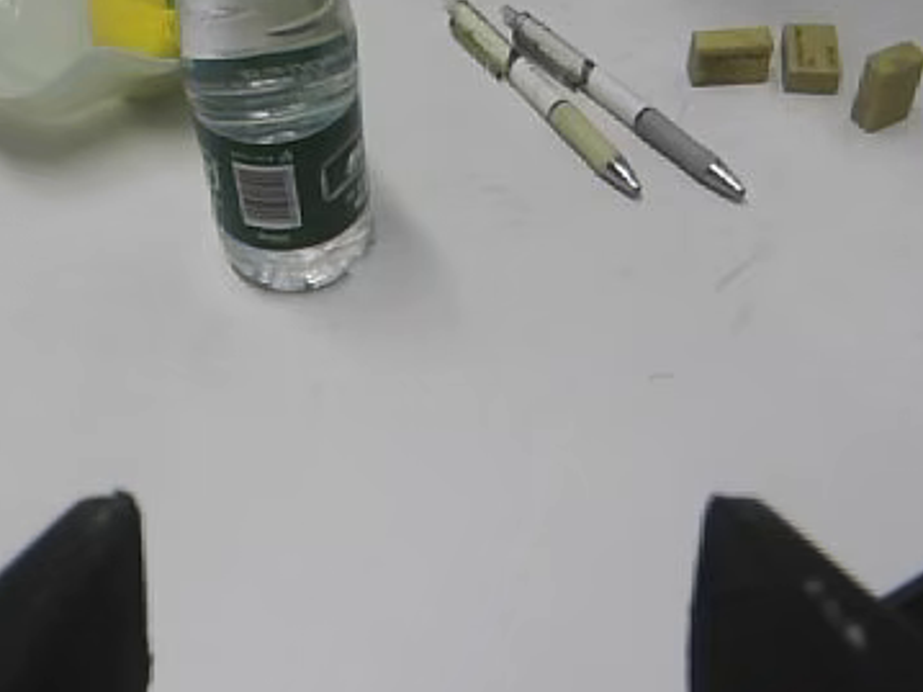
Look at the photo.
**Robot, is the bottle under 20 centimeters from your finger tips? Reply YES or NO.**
NO.

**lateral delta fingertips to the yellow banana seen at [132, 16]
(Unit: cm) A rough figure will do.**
left by 11

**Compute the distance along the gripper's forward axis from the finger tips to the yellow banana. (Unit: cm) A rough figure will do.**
42

